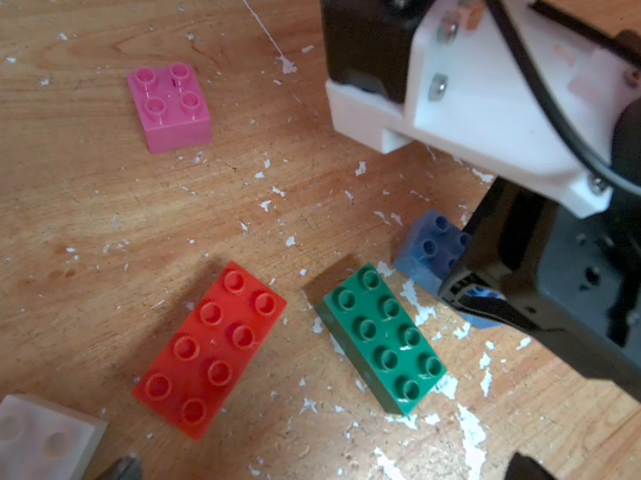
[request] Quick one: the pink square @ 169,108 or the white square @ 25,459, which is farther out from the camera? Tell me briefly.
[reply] The pink square, I'd say.
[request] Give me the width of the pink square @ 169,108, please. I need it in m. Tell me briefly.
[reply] Maybe 0.032 m.
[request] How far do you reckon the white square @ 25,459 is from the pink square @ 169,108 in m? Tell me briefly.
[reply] approx 0.147 m
